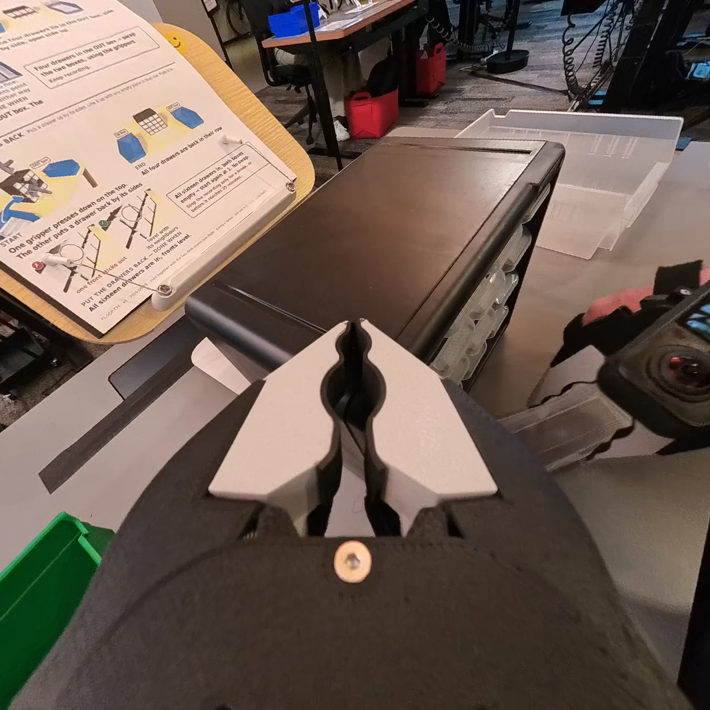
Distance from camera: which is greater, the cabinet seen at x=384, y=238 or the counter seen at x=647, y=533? the counter
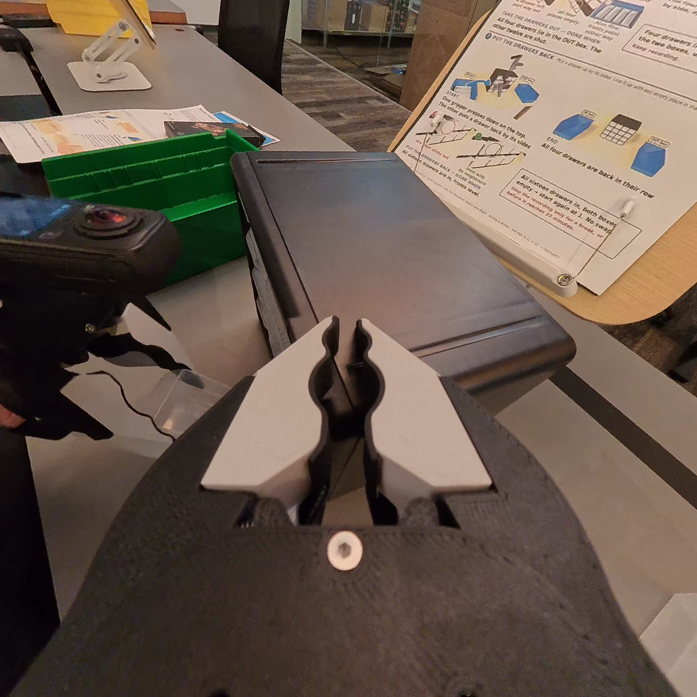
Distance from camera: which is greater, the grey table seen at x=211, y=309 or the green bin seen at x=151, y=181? the green bin
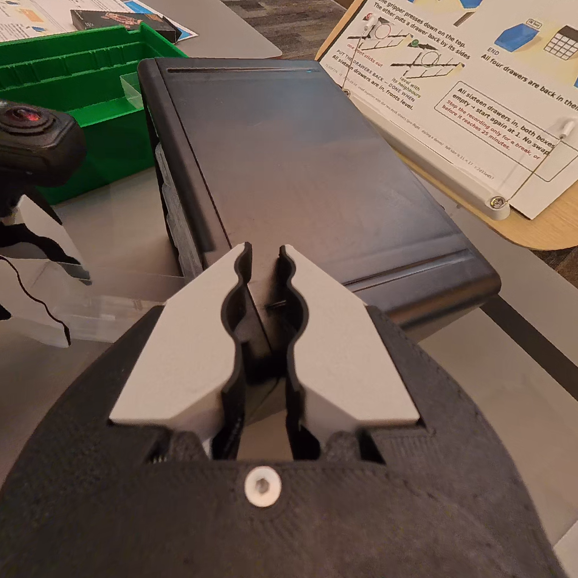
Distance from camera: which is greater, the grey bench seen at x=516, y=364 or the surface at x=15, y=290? the grey bench seen at x=516, y=364
